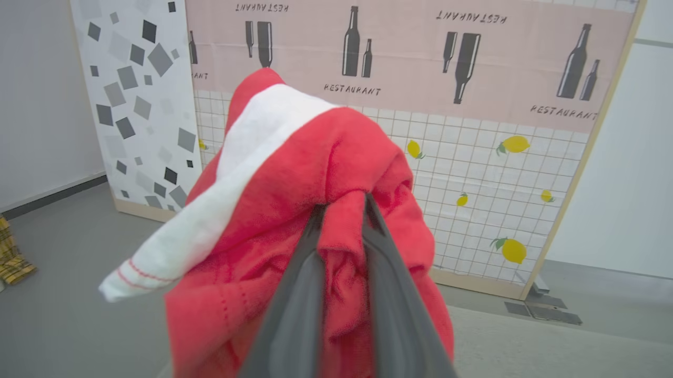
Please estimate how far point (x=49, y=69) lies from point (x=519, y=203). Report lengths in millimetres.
About 2068 millimetres apart.
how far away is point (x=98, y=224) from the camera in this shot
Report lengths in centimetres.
Approximately 114.4 centimetres.
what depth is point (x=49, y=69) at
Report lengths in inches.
Roughly 45.6 inches.
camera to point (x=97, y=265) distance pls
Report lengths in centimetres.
92.0 centimetres.
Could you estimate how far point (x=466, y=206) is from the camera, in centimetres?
Its depth is about 81.3 centimetres.
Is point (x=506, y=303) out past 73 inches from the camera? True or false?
False
